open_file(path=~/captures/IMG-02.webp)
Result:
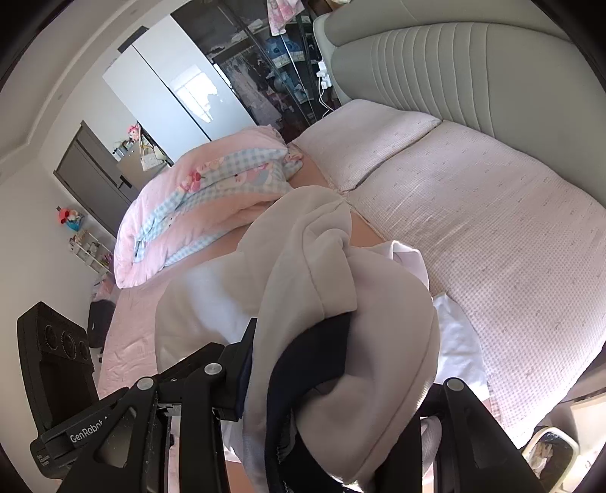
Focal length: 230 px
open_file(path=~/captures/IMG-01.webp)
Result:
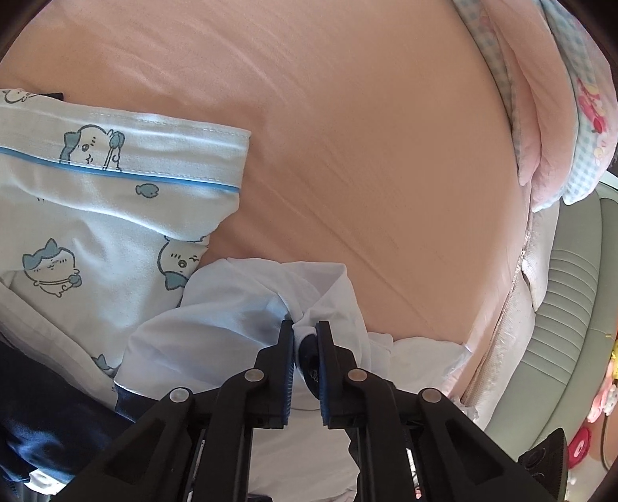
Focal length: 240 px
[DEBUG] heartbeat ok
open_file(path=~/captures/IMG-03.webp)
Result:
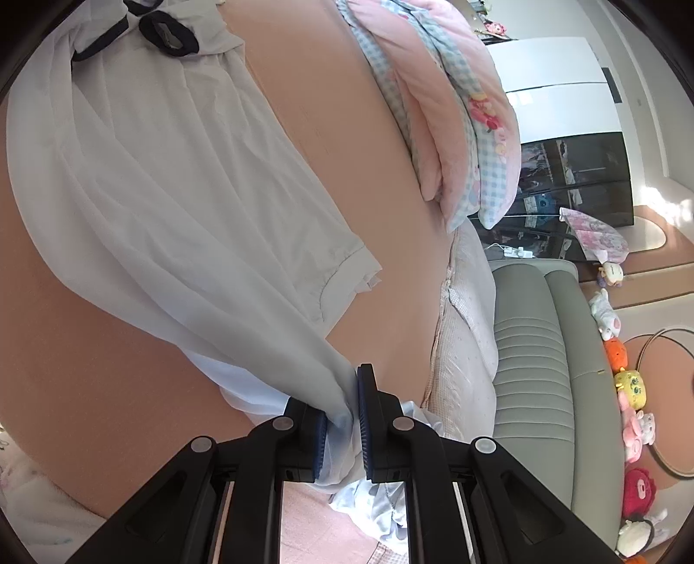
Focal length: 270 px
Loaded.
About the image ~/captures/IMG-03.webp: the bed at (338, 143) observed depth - 342 mm.
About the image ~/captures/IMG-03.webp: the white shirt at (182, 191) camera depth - 147 mm.
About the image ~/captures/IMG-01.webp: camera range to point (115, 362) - 85 mm.
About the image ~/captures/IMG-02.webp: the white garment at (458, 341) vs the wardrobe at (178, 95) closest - The white garment.
